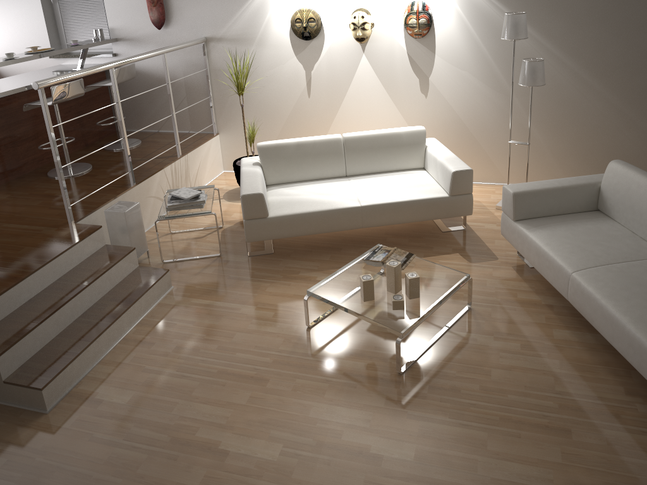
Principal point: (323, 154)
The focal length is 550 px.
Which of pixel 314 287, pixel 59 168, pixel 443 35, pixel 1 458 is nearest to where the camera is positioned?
pixel 1 458

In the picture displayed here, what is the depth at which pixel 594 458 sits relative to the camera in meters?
2.40

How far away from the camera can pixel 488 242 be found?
4281 mm

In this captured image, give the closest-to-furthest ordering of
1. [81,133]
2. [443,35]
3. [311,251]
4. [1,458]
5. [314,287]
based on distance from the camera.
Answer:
[1,458], [314,287], [311,251], [443,35], [81,133]

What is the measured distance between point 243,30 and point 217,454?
160 inches

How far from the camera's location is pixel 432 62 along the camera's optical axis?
17.0ft

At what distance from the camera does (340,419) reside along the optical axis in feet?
8.86

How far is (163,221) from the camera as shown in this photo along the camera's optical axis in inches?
199

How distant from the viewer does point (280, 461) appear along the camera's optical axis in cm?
249

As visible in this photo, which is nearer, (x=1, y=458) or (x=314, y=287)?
(x=1, y=458)

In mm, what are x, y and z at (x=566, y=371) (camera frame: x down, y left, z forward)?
(1144, -1277, 2907)

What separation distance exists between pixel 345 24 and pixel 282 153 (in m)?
1.51

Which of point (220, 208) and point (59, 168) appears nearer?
point (59, 168)

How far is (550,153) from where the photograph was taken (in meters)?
5.13

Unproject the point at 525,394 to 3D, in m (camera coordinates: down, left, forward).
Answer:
(1.21, -1.01, 2.77)

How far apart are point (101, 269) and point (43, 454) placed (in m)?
1.25

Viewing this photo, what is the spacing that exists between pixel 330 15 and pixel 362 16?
36 centimetres

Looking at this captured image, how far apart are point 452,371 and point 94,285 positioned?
7.41 feet

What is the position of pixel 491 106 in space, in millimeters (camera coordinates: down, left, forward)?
(-443, -1567, 5151)

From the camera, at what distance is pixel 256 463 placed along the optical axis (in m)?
2.49

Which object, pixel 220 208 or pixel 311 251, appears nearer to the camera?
pixel 311 251

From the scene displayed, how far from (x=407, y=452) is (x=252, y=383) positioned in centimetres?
91

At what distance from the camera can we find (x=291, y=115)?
19.0ft
